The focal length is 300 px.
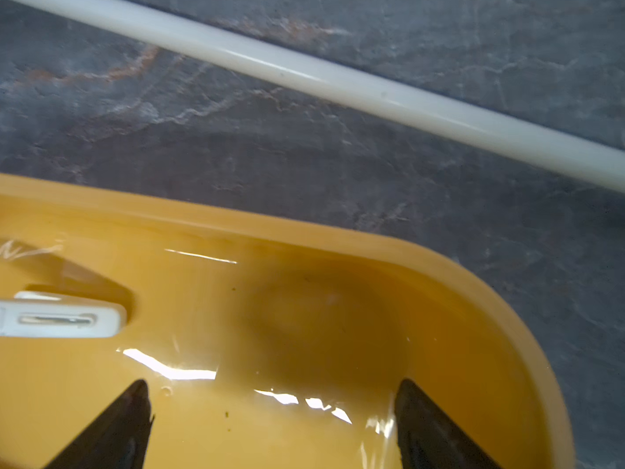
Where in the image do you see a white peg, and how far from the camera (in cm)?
(5, 317), 11.5 cm

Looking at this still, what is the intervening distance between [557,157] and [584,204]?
0.071 feet

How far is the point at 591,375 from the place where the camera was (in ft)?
0.473

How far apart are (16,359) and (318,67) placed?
197 millimetres

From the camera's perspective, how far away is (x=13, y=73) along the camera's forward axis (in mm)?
133

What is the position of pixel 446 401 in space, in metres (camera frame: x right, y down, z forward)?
(0.054, 0.064, 0.132)

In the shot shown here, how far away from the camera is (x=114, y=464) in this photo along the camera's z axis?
73 mm

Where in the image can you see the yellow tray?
(164, 206)

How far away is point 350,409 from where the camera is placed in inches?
5.37

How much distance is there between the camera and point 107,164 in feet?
0.443

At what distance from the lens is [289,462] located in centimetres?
13.5

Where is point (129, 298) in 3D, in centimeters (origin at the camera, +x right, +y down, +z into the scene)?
(-8.8, 2.9, 13.2)

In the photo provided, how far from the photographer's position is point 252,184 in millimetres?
138

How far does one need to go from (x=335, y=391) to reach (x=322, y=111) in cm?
11.9

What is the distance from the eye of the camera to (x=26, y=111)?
0.133 metres

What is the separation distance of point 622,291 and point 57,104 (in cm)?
27.2
